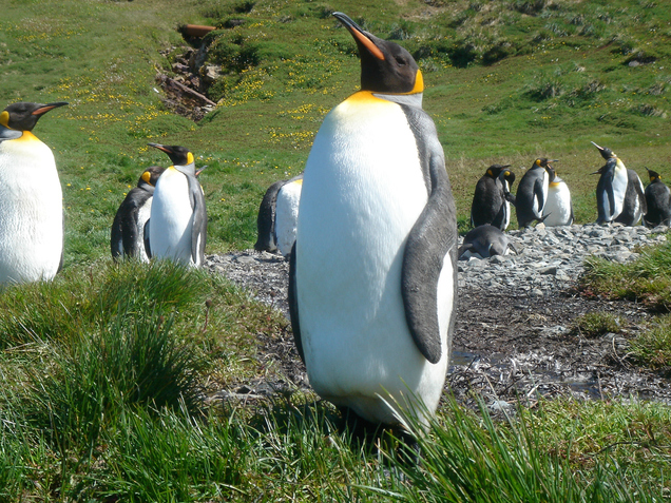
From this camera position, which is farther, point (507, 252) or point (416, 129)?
point (507, 252)

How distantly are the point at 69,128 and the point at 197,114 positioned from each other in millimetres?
7216

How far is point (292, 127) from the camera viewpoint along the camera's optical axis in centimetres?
2216

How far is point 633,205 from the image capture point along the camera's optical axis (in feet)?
41.2

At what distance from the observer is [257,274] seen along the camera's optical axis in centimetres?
725

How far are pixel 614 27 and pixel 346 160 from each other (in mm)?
31496

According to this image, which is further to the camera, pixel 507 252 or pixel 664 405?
pixel 507 252

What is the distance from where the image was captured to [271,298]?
5793 mm

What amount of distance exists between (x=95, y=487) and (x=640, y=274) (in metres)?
5.42

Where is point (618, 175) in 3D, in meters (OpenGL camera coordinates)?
(5.80, 1.56, -12.49)

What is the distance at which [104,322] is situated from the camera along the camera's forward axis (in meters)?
3.21

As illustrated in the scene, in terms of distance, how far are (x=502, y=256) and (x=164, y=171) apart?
14.7 feet

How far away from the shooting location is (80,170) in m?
14.5

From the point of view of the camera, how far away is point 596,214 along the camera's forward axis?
13.5 meters

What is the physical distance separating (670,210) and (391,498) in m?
11.9

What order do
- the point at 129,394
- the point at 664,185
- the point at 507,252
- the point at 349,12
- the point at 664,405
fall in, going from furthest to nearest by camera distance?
the point at 349,12, the point at 664,185, the point at 507,252, the point at 664,405, the point at 129,394

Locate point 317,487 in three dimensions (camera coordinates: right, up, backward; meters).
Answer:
(-0.06, -0.72, -1.86)

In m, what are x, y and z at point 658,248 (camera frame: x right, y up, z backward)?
(3.46, 0.03, -6.53)

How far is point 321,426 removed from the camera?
233cm

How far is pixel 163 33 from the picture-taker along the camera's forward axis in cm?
3505

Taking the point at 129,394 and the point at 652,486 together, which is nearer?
the point at 652,486

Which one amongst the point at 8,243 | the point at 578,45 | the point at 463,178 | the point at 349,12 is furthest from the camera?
the point at 349,12

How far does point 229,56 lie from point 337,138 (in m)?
31.7
